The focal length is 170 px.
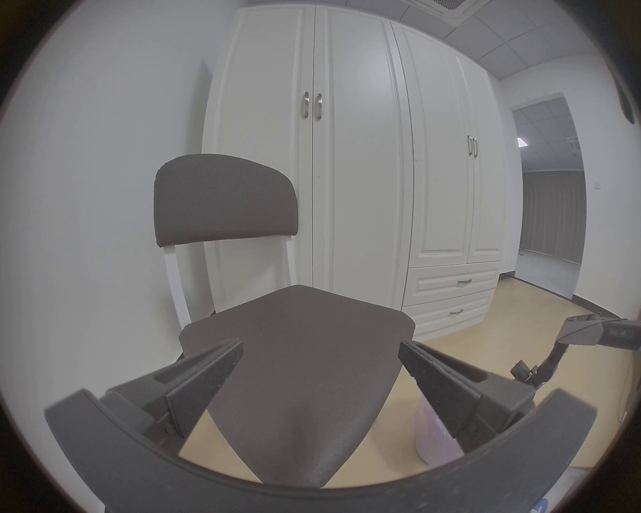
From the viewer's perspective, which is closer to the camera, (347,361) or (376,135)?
(347,361)

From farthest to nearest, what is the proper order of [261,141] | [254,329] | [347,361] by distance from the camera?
[261,141] > [254,329] > [347,361]

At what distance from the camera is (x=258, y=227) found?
1.412ft

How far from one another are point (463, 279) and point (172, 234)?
3.789 feet

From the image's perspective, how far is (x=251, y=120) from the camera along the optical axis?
47.9 cm

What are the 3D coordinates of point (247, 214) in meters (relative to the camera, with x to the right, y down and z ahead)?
(-0.177, -0.105, 0.401)

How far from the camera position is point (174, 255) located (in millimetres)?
292

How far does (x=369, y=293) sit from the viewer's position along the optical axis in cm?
68.6

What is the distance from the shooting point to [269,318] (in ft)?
1.123

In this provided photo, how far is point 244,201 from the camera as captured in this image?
0.392 metres

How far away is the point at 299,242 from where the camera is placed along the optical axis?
0.602 meters

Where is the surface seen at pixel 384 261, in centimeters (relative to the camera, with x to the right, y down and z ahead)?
(25.6, 1.8, 66.2)

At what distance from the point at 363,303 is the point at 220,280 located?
51.3 cm

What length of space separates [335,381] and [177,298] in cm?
33.8

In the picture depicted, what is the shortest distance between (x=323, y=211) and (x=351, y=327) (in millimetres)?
402

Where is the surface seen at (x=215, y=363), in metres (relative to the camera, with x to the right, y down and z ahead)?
(-0.047, 0.048, 0.064)

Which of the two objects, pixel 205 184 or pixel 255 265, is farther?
pixel 255 265

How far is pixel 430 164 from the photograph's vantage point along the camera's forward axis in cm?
59.3

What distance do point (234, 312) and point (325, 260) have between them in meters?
0.363

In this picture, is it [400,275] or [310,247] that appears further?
[400,275]

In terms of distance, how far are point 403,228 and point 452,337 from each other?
0.762 m

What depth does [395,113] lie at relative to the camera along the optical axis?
528mm

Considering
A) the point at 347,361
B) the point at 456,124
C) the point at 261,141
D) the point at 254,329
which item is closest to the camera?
the point at 347,361
